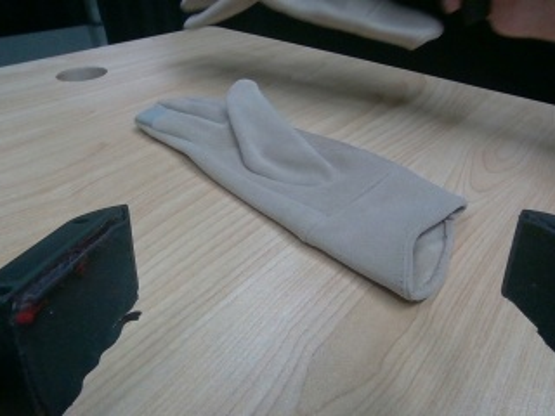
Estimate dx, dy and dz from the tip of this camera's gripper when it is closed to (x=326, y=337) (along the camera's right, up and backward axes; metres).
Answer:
(0.008, -0.043, -0.035)

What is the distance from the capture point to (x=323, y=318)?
0.509 ft

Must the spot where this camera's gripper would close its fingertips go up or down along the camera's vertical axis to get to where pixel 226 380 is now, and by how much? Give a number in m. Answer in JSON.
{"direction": "down", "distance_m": 0.054}

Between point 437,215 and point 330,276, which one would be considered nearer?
point 330,276

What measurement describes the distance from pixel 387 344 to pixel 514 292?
2.70 inches

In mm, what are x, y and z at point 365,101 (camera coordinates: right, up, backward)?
(81, 98, -346)

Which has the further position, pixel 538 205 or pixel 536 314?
pixel 538 205

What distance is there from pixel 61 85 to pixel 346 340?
1.214 ft

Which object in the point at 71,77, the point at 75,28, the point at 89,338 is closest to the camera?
the point at 89,338

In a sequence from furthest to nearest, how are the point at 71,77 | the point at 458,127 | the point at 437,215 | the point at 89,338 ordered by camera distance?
the point at 71,77
the point at 458,127
the point at 437,215
the point at 89,338

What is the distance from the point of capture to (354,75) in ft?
1.329

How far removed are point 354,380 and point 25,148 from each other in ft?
0.881

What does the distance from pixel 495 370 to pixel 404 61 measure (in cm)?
40.5

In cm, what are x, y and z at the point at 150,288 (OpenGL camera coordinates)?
(-5.6, -3.6, -16.7)

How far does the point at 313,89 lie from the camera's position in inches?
14.51

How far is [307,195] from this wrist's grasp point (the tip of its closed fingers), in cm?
11.4

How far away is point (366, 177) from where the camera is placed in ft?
0.795

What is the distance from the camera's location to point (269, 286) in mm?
168

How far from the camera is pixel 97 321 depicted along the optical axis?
0.241ft

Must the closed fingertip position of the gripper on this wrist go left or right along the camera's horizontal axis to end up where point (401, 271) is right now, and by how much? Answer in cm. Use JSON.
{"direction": "right", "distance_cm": 4.7}

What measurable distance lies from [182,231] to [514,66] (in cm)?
37.9

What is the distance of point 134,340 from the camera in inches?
5.74

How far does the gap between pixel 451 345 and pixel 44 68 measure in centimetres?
47.1

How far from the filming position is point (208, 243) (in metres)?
0.191

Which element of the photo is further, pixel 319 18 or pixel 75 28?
pixel 75 28

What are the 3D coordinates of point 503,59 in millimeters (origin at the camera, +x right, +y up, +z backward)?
(235, 154, -383)

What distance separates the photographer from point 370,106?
0.336 m
